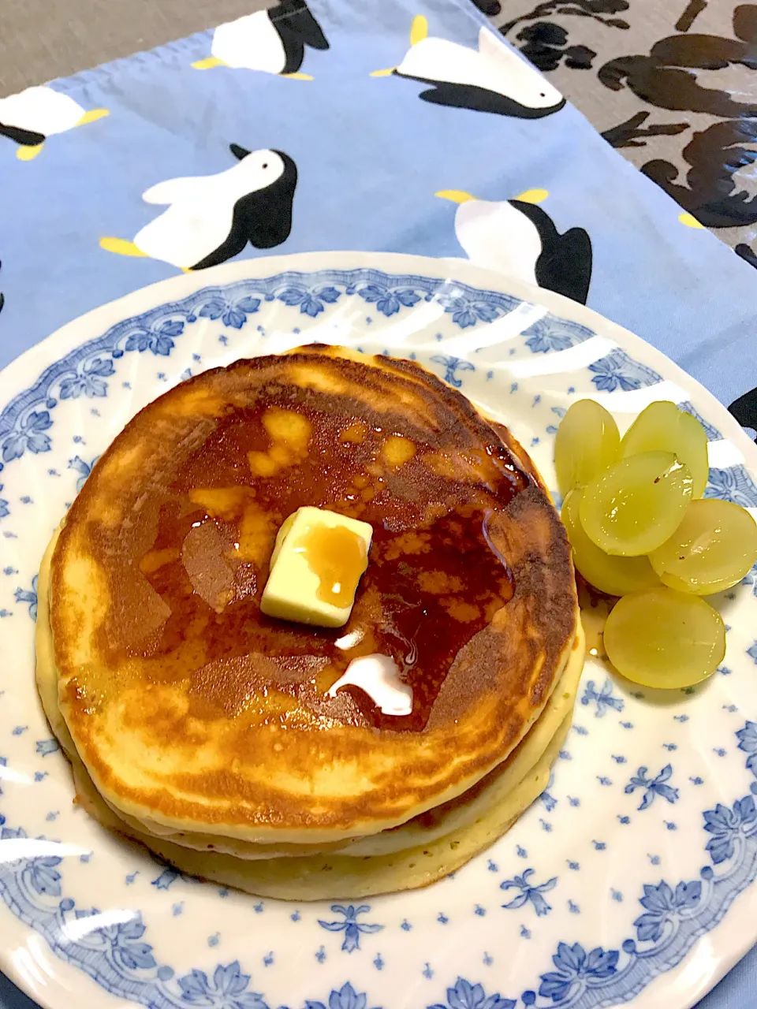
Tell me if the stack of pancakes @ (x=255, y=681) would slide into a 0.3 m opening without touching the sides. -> Yes.
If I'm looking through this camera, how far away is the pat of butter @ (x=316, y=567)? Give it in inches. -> 11.1 in.
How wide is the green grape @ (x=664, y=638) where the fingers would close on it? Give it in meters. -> 0.025 m.
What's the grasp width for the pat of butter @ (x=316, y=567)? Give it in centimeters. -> 2.2 cm.
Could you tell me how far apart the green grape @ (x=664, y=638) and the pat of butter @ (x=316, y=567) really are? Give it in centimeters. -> 9.0 cm.
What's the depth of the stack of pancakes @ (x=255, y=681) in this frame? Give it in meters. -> 0.280 m.
